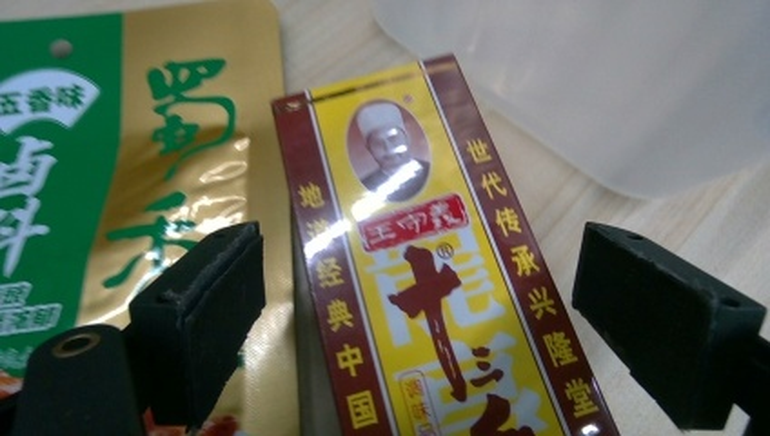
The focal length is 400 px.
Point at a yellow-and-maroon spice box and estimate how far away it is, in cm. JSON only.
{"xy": [456, 358], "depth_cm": 9.1}
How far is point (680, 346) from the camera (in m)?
0.066
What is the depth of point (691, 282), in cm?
6.5
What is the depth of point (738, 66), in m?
0.145
